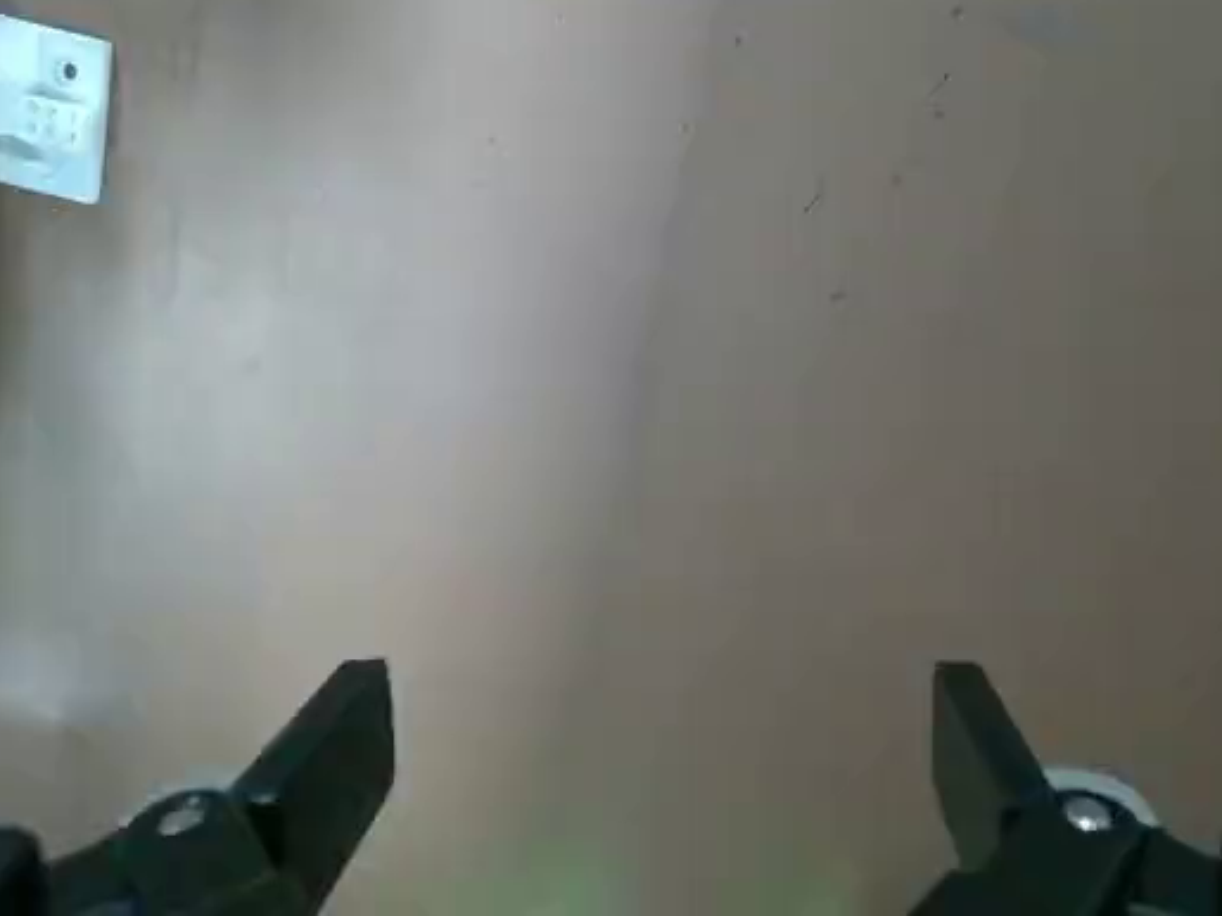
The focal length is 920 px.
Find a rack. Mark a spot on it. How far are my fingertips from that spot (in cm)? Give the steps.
Where the fingertips would meet: pixel (669, 672), depth ≈ 15.6 cm
Rack: pixel (29, 110), depth ≈ 54.2 cm
Ahead = object depth − fingertip depth = 54.2 − 15.6 = 38.6 cm
Right of the fingertips ≈ -40.2 cm
Down from the fingertips ≈ -19.8 cm
Distance = √(ahead² + right² + down²) = √(38.6² + (-40.2)² + (-19.8)²) = 59.1 cm
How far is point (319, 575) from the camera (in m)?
0.613
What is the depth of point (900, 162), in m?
0.530
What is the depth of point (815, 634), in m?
0.593
